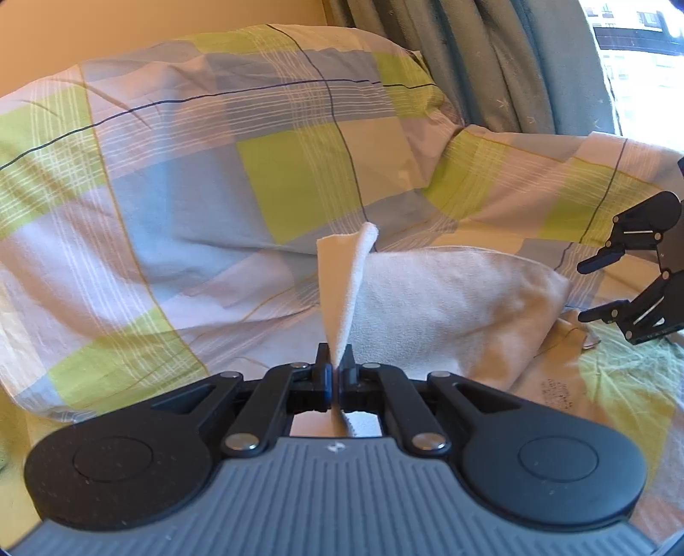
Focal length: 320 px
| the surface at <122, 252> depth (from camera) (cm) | 27 |
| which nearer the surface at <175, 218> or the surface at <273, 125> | surface at <175, 218> |
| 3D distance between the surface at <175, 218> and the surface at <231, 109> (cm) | 16 |
